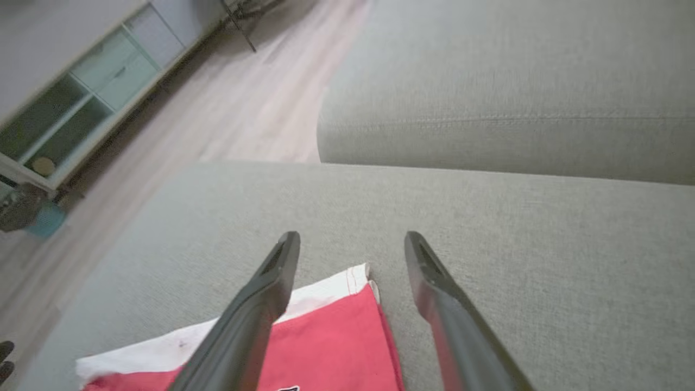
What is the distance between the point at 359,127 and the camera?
1.356ft

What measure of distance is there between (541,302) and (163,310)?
346 millimetres

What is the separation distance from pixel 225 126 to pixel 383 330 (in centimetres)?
139.7

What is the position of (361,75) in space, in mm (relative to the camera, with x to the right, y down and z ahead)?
(22, -234, 442)

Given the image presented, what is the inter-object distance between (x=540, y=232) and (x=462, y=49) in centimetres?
30.2

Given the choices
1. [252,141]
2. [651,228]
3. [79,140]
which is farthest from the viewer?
[79,140]

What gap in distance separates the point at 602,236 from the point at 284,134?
1.070m

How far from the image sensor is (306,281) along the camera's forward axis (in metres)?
0.238

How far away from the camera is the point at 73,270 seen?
1149mm

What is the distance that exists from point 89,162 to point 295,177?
2130 millimetres

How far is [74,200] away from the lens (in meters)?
1.555

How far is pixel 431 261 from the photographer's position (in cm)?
9.1

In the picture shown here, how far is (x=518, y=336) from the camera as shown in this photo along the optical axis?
0.161 m

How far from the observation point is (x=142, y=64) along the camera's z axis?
5.440 feet

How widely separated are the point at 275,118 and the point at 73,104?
1265 millimetres

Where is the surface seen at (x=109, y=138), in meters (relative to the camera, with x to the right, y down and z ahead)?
(-1.633, -0.539, 1.782)

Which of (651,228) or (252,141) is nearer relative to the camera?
(651,228)

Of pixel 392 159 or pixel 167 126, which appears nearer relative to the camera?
pixel 392 159

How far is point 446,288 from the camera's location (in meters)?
0.079

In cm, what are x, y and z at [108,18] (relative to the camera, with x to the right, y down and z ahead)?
(-157.5, -130.7, 165.4)

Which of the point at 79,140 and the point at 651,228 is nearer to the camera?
the point at 651,228

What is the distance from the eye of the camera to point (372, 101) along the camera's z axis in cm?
40.6

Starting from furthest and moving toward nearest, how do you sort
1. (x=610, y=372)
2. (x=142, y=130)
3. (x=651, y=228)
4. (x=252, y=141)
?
1. (x=142, y=130)
2. (x=252, y=141)
3. (x=651, y=228)
4. (x=610, y=372)
